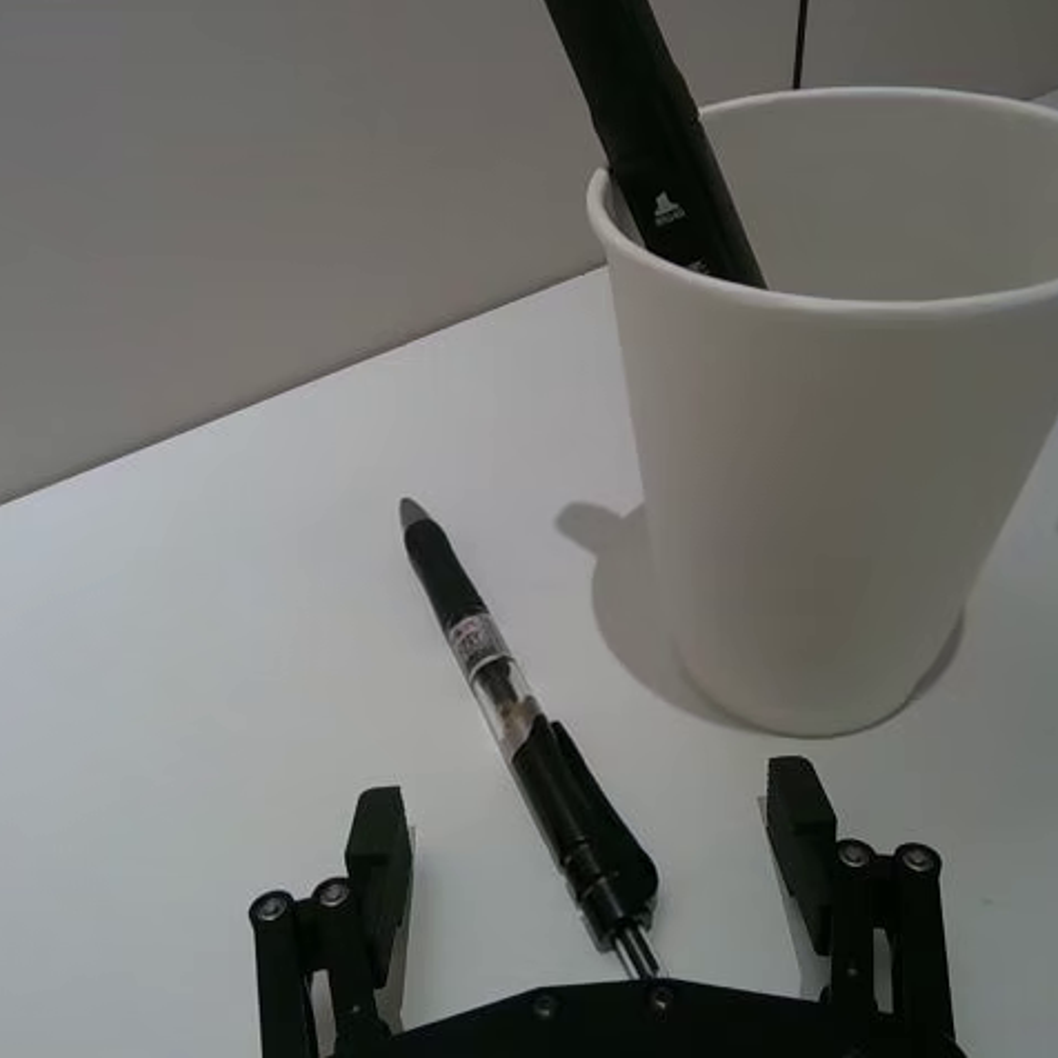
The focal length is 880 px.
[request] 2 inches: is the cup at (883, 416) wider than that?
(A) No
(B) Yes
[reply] B
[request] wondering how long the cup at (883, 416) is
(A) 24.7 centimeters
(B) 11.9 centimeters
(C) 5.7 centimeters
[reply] B
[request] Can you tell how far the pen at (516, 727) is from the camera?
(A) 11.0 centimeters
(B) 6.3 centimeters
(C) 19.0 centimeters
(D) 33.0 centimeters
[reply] C
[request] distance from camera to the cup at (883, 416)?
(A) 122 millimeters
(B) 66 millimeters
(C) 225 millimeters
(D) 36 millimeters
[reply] A
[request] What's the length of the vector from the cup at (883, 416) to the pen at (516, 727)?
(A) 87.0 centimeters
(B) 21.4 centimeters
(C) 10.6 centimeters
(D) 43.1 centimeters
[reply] C
